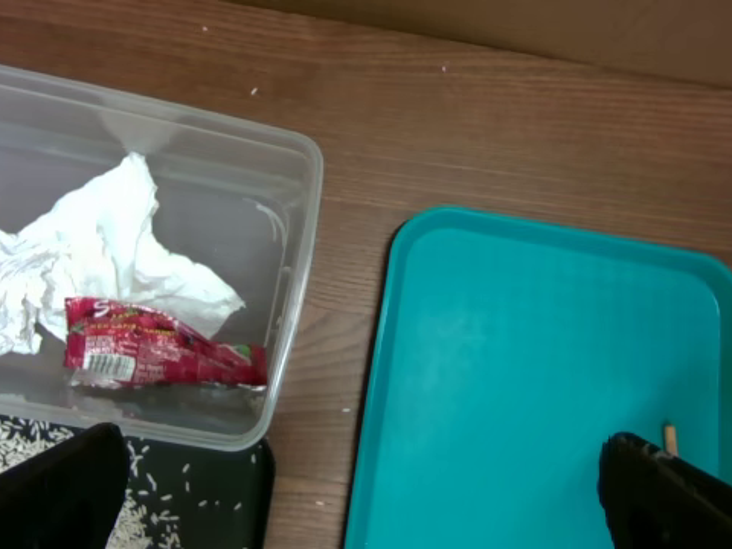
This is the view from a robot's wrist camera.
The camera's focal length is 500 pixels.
**Estimate, in the real 3D scene, the distance from pixel (292,423) to pixel (443,427). Report lengths in cm. Number only.**
11.2

**Work out whether pixel (292,423) or pixel (589,38) is the more distant one.**
pixel (589,38)

**Q: distance between pixel (302,128) and pixel (163,317)? Report lengths in cm. Number only.**
18.5

**If you stretched a string from pixel (369,456) straight to pixel (522,346), how long would it be? Report lengths in cm. Number only.**
14.5

**How far into the scene is pixel (302,128), counting from the camera? Report lengths in cm. Number only.**
40.5

**From where the camera sits, does pixel (163,317) lie nearer than pixel (522,346)?**
Yes

**Tell me the distance between the camera and pixel (443,427). Report lengths in cm. Number only.**
37.0

**Along the viewing direction, how far away is pixel (369,456)? Report lengths in cm. Number only.**
35.8

